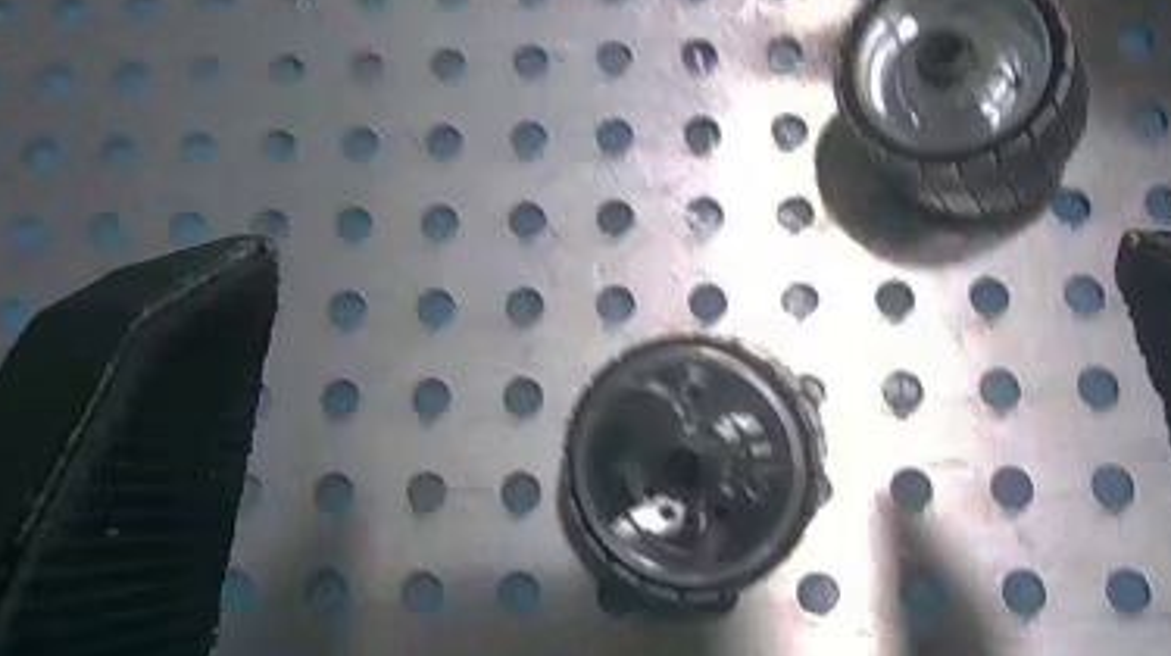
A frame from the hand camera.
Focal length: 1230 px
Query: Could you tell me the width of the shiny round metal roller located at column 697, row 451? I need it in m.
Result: ~0.037 metres
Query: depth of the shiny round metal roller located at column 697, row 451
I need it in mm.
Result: ~174 millimetres
